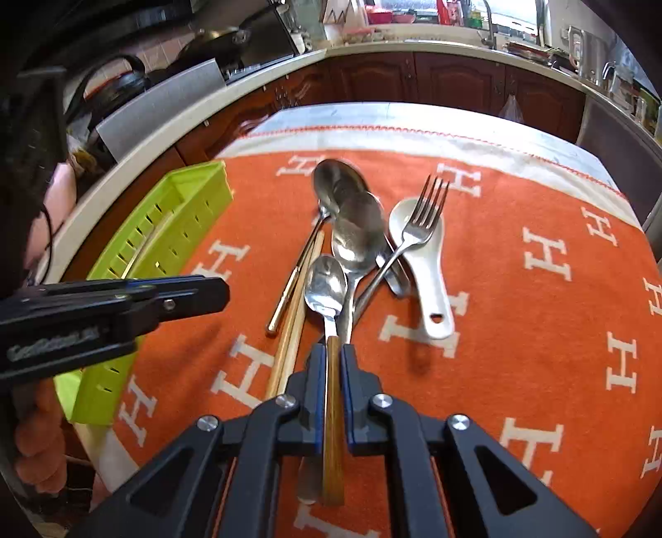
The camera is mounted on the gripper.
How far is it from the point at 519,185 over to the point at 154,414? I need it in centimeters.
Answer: About 38.7 cm.
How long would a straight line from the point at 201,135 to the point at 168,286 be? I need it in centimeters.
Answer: About 48.3 cm.
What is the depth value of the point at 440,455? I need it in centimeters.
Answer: About 6.2 cm.
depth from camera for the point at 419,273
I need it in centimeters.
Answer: About 14.5 cm.
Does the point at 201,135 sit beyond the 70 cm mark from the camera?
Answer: No.
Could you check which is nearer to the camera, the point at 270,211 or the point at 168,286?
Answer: The point at 168,286.
